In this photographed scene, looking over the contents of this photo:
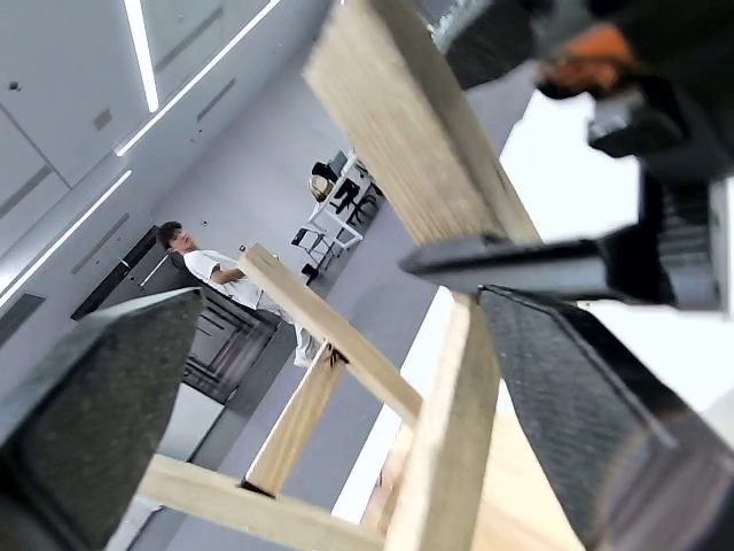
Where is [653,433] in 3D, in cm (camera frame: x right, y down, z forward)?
(3.8, 1.9, 4.5)

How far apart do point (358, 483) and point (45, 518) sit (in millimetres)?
487

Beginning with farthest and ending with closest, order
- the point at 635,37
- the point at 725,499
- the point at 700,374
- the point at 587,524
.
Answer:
1. the point at 700,374
2. the point at 635,37
3. the point at 587,524
4. the point at 725,499

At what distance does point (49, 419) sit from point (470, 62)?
0.616ft

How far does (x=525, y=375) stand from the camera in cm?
7.3

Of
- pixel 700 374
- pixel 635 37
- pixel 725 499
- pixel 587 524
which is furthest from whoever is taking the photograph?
pixel 700 374

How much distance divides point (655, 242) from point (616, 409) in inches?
3.61

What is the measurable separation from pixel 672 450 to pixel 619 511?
0.048 feet

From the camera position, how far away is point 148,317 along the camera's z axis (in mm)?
70

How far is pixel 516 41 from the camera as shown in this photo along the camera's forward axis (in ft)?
0.476

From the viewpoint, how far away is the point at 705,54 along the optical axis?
0.289ft

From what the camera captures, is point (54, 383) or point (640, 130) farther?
point (640, 130)

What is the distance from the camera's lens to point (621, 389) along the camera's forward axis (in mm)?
50

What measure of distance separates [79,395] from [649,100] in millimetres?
152

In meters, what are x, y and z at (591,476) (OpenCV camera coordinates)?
(0.037, 0.030, 0.056)

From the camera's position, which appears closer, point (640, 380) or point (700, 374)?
point (640, 380)

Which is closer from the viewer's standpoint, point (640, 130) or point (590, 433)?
point (590, 433)

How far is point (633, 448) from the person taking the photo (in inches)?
1.87

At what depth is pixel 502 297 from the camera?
0.082 metres

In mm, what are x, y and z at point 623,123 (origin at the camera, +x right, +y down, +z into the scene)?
(79, -49, 104)

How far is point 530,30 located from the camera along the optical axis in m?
0.140

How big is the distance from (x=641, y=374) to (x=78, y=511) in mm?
89

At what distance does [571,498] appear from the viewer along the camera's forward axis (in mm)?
60
